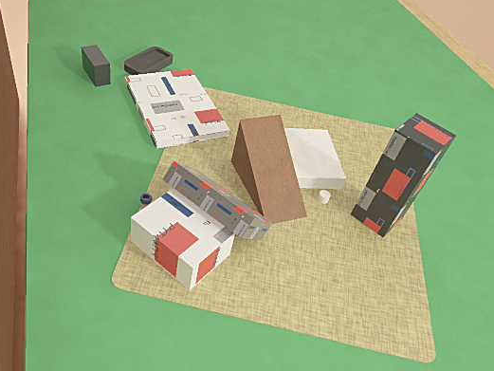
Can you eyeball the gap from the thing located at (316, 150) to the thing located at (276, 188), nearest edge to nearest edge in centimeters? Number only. 0.5
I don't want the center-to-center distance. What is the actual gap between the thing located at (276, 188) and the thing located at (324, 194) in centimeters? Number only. 3.6
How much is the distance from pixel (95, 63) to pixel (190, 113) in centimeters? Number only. 20.8
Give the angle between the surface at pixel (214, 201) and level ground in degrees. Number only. 46
